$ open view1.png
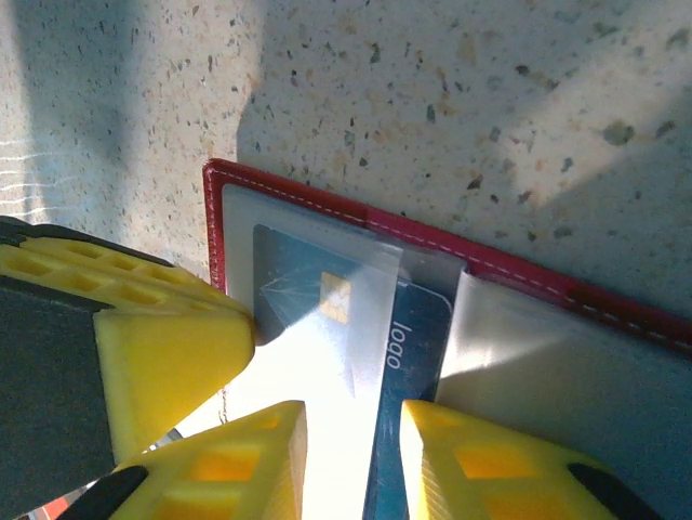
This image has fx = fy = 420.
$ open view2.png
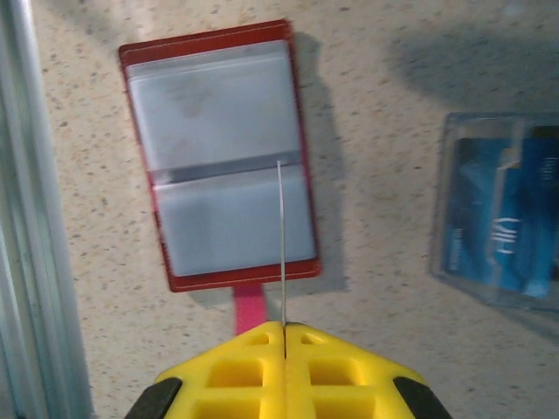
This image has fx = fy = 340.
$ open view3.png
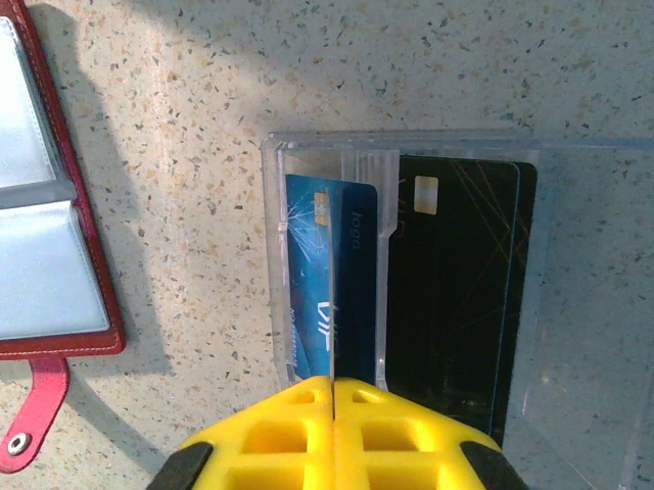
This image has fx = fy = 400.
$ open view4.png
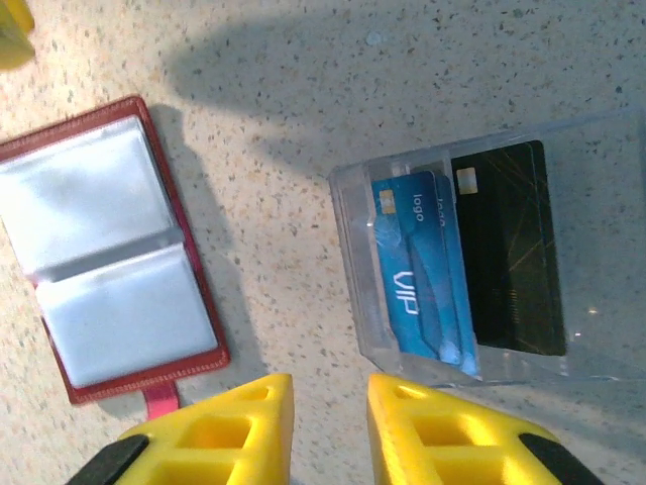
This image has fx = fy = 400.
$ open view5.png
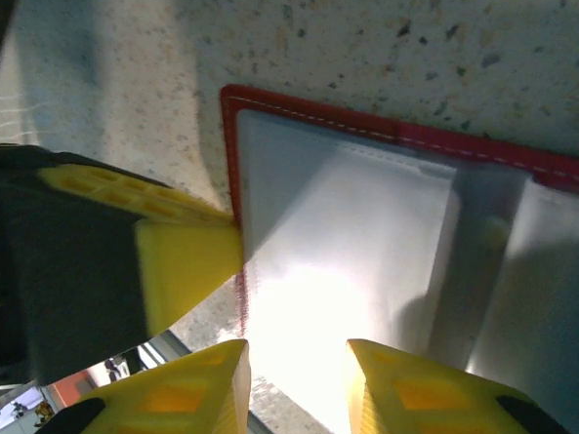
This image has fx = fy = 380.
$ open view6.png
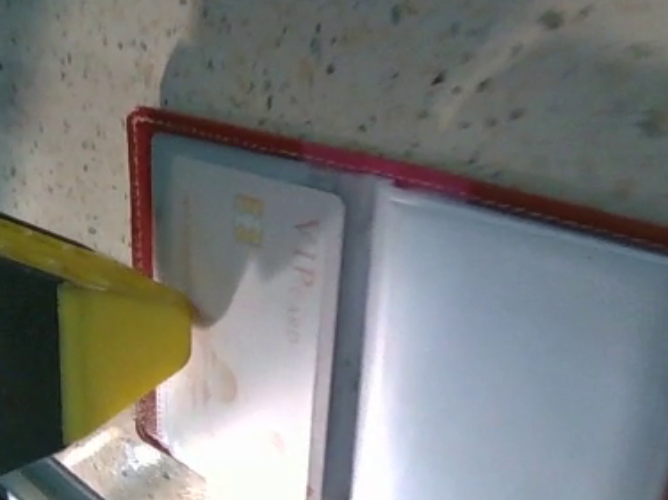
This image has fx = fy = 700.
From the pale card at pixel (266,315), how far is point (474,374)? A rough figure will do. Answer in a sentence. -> That's roughly 5cm.
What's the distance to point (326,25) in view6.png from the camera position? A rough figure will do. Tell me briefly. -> About 15cm.
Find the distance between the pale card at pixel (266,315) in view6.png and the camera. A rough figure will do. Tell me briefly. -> About 17cm from the camera.
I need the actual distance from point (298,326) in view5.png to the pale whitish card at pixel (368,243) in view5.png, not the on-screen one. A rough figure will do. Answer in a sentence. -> I get 5cm.
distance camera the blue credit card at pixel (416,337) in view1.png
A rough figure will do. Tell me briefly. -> 9cm from the camera.
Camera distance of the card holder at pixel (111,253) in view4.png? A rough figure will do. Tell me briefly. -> Close to 22cm.
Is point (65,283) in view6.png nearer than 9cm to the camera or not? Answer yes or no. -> No
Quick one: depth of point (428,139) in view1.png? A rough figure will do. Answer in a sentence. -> The camera is 8cm from point (428,139) in view1.png.
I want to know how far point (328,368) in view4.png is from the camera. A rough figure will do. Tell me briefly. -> Close to 23cm.
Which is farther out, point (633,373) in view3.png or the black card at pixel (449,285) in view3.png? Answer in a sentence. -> It's point (633,373) in view3.png.
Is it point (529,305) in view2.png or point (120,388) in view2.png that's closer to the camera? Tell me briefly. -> Looks like point (529,305) in view2.png.
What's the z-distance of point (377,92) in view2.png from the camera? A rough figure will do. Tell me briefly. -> Roughly 21cm.
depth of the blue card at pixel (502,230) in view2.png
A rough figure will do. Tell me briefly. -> Depth: 19cm.
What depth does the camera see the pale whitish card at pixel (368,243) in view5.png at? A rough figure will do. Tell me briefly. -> Close to 9cm.
